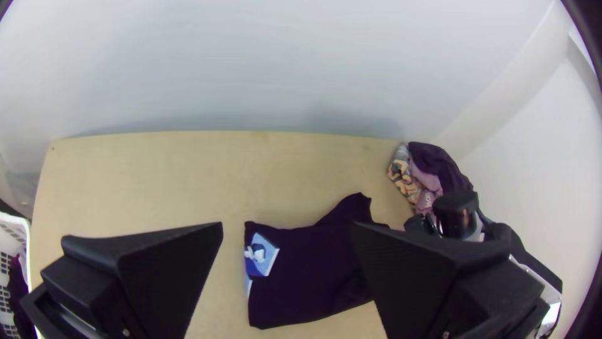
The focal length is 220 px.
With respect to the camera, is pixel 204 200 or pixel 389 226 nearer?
pixel 204 200

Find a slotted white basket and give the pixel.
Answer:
[13, 219]

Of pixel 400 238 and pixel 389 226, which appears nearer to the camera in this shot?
pixel 400 238

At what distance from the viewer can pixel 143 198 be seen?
0.352 meters

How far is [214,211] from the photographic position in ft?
1.272

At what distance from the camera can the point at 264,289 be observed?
30.7 cm

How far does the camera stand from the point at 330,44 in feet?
1.230

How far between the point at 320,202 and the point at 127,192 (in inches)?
16.02

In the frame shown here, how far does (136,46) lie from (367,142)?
62.8 centimetres

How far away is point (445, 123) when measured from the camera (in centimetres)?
79.4

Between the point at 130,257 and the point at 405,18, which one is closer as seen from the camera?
the point at 130,257

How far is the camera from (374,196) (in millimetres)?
524

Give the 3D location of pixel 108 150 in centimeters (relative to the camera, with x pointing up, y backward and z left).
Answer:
(5.1, -36.3, 39.5)

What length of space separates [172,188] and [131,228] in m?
0.115

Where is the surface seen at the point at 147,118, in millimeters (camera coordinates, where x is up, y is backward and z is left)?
(126, -408, 315)

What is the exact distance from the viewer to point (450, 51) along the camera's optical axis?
405 millimetres

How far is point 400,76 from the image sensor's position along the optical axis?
48.8 cm

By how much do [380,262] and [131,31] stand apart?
0.428 m
